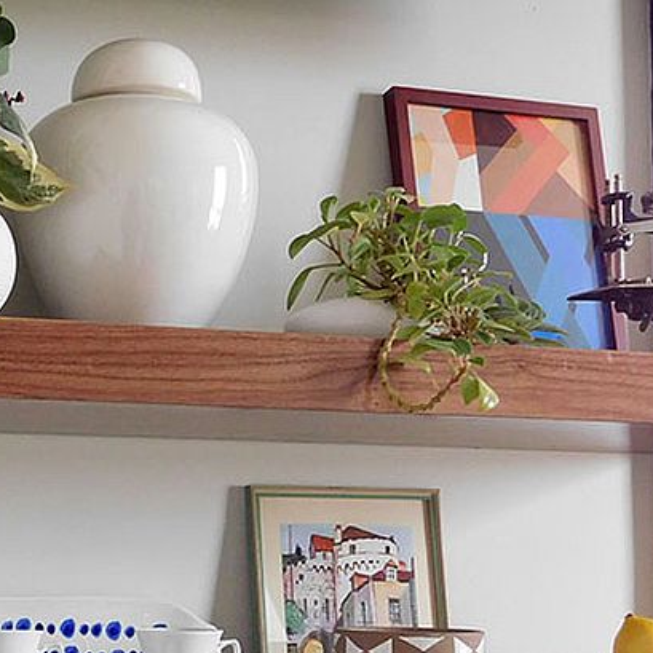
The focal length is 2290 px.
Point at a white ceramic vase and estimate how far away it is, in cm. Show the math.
Position in the image: (141, 193)
Edge pixels: (134, 321), (147, 43)
Apparent size = √((147 - 134)² + (321 - 43)²) = 278 px
Actual size ≈ 22.6 cm
Depth = focal length · actual size / apparent size = 2290 · 22.6 / 278 = 186.2 cm
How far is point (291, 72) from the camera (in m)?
2.10
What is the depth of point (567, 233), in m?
2.14
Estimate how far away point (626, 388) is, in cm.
191.2
